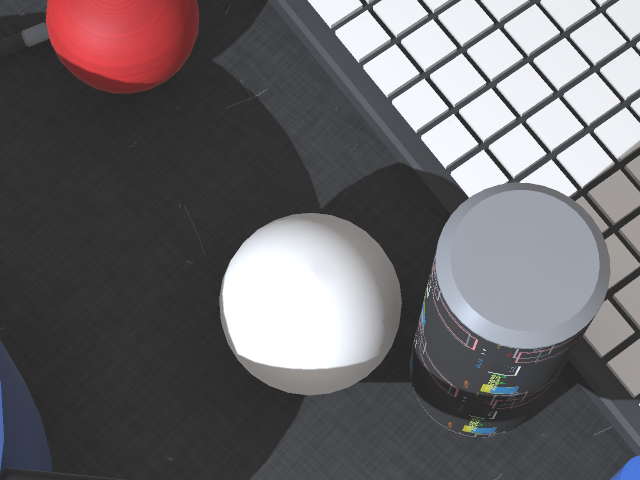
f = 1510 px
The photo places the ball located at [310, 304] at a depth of 521mm.
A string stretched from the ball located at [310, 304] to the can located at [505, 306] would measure 92mm.
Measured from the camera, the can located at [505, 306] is 450mm away.
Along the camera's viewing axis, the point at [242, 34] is 628mm out.
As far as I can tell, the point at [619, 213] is 585mm from the camera.
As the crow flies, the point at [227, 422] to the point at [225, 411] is 4mm.
